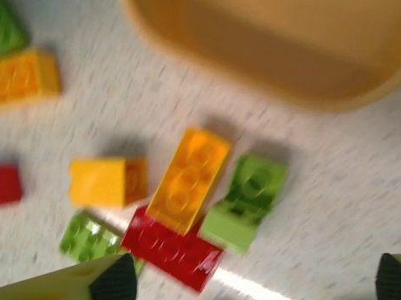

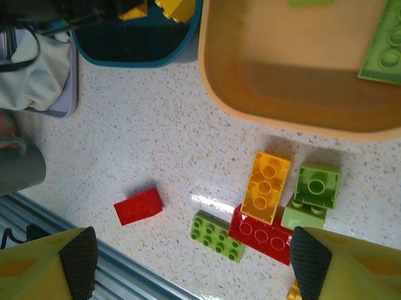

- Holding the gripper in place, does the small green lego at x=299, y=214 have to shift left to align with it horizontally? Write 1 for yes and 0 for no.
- 1
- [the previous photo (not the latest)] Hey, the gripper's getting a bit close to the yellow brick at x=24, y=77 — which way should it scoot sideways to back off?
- Right
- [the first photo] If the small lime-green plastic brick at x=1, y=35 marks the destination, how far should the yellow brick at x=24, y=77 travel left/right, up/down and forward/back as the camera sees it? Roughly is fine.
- 3 cm to the left, 3 cm up and 1 cm forward
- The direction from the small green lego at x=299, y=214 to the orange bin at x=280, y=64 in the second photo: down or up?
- Up
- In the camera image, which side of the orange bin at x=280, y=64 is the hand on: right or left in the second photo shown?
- Left
